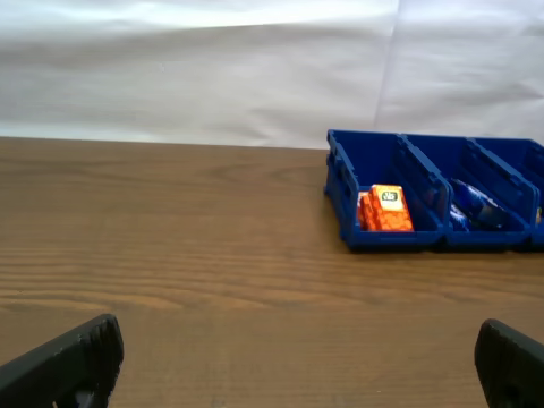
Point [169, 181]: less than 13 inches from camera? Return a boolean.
False
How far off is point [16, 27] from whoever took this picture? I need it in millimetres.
509 millimetres.
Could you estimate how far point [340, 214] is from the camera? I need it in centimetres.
41.3 centimetres.
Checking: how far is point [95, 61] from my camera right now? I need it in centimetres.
53.4 centimetres.
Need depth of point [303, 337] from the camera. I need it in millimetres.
297 millimetres.
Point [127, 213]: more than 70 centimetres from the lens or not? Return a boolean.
False
